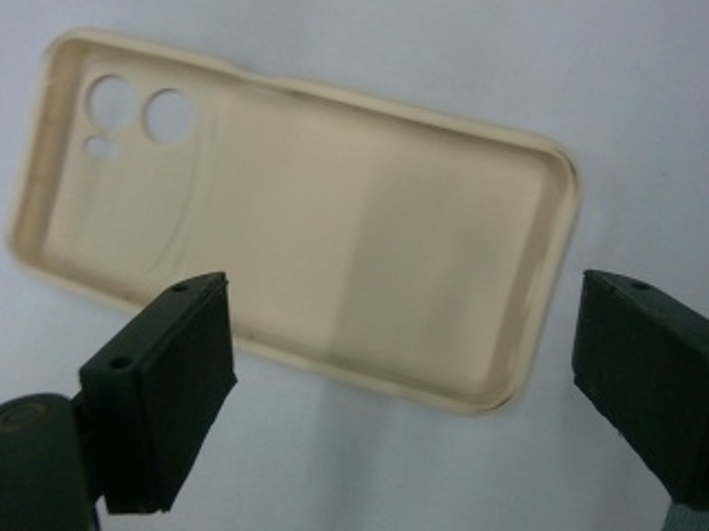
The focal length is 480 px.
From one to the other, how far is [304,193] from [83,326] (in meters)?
0.091

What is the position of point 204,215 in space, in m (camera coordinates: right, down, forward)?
(-0.049, -0.016, 0.159)

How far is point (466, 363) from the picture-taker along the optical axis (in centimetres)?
14.8

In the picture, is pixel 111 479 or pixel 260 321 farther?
pixel 260 321

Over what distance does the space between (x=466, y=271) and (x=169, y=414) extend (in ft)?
0.325

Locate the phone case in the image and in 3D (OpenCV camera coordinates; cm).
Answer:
[295,220], at (-1.9, -1.5, 15.4)

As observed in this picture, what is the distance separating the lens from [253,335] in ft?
0.518

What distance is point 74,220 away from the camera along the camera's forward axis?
0.166 meters

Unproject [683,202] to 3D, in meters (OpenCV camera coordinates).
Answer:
(0.096, -0.018, 0.137)

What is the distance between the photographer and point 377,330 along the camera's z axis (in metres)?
0.152

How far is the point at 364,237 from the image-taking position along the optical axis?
5.96 inches

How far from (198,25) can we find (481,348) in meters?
0.138

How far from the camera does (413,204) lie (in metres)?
0.149

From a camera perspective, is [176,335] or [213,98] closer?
[176,335]

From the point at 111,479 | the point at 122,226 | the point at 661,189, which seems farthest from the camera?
the point at 122,226

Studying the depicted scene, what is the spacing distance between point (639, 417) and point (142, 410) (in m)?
0.079

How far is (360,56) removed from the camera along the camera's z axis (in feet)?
0.492

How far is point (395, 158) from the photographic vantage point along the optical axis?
5.88 inches
